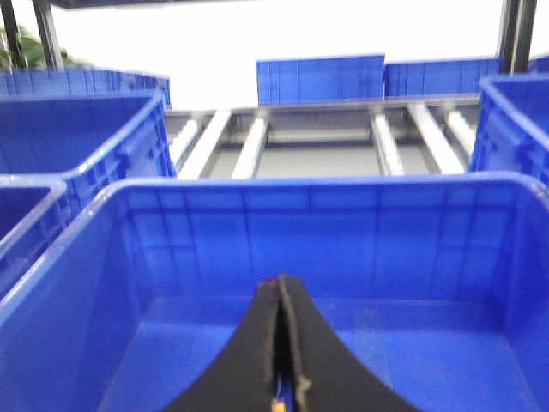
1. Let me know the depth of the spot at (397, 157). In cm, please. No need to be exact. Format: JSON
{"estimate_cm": 87}
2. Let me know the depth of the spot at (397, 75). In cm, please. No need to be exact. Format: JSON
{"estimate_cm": 173}
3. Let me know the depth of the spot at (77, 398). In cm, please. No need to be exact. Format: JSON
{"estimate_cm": 37}
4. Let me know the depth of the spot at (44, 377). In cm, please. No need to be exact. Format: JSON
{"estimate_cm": 33}
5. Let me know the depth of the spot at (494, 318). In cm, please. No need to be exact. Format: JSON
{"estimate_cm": 47}
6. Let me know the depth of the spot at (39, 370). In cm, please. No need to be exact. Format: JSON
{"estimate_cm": 32}
